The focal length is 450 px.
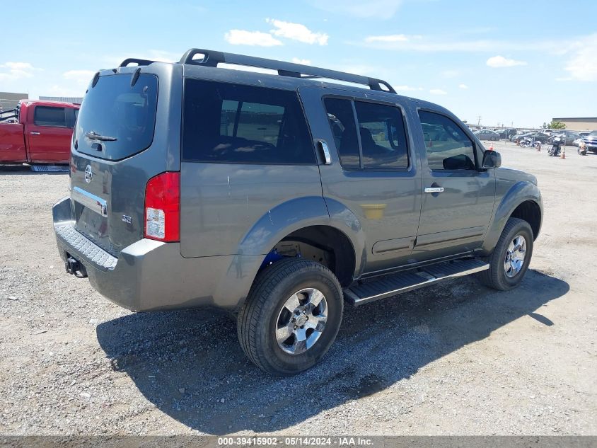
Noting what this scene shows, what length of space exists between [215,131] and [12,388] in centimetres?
213

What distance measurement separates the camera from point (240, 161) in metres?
2.91

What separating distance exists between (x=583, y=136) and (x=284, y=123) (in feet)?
148

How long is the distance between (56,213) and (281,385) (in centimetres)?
236

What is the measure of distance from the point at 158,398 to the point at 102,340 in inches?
37.3

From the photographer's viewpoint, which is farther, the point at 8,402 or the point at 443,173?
the point at 443,173

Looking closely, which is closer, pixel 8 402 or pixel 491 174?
pixel 8 402

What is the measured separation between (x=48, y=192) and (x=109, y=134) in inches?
289

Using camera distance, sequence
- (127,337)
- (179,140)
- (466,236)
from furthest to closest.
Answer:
(466,236) → (127,337) → (179,140)

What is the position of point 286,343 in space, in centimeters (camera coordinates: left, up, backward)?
(9, -89, -336)

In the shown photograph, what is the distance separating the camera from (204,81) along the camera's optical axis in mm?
2864

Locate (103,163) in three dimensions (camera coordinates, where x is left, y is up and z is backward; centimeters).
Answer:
(130, 40, -301)

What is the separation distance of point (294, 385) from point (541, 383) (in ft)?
6.08

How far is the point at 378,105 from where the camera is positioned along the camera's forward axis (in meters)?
3.84

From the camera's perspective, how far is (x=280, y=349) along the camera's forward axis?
322 centimetres

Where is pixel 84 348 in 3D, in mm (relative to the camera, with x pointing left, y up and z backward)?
(1658, -964, -3499)

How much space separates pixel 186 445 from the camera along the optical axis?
8.45 feet

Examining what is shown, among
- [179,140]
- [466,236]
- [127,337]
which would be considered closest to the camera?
[179,140]

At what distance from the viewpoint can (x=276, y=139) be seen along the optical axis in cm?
314

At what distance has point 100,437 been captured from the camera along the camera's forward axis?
2.58 m

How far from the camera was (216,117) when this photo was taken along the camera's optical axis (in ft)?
9.46

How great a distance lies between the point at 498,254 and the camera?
502 cm

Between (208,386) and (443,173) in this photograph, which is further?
(443,173)
